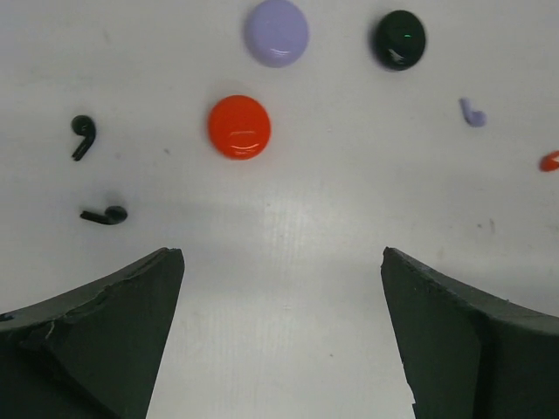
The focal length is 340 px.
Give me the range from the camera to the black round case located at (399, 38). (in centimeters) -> The distance from the camera to the black round case located at (399, 38) is 28.6 centimeters.
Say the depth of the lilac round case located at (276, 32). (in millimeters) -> The camera is separated from the lilac round case located at (276, 32) by 260 millimeters.
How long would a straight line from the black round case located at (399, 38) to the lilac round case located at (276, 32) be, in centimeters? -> Measured point to point, the black round case located at (399, 38) and the lilac round case located at (276, 32) are 10.7 centimeters apart.
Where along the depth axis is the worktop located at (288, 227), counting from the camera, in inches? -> From the viewpoint of this photo, the worktop located at (288, 227) is 11.4 inches away.
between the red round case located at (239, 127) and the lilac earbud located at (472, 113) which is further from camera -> Of the red round case located at (239, 127) and the lilac earbud located at (472, 113), the more distant from the viewpoint is the lilac earbud.
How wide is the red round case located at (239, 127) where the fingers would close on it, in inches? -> In reality, the red round case located at (239, 127) is 1.9 inches wide.
